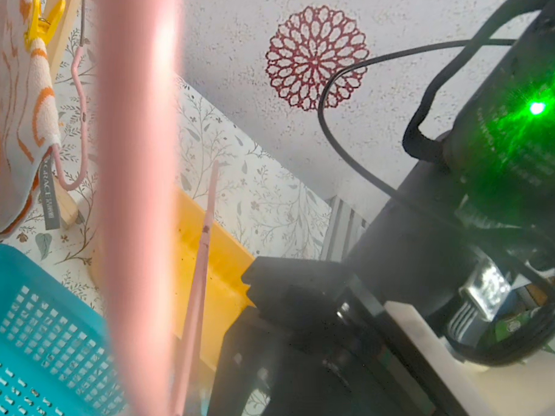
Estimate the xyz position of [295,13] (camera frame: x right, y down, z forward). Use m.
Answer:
(0.022, -0.310, 0.719)

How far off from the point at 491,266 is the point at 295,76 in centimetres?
65.2

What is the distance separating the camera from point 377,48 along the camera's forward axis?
28.52 inches

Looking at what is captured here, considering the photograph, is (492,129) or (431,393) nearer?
(431,393)

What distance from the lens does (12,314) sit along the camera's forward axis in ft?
1.100

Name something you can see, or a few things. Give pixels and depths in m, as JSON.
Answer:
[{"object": "white-orange towel", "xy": [8, 113], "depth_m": 0.351}]

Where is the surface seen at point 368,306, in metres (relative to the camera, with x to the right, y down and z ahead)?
(0.028, 0.030, 0.145)

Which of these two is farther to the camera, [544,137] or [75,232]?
[75,232]

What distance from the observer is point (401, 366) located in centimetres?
14.3

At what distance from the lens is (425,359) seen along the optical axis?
0.137 metres

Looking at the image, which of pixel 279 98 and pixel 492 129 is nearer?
pixel 492 129

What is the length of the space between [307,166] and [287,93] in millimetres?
150

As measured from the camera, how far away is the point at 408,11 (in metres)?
0.687

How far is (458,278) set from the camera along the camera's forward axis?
0.176 metres

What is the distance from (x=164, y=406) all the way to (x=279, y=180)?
2.346 ft

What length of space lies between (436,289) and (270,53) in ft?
2.170

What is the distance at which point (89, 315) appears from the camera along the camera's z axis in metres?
0.314

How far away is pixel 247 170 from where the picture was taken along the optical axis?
2.437ft
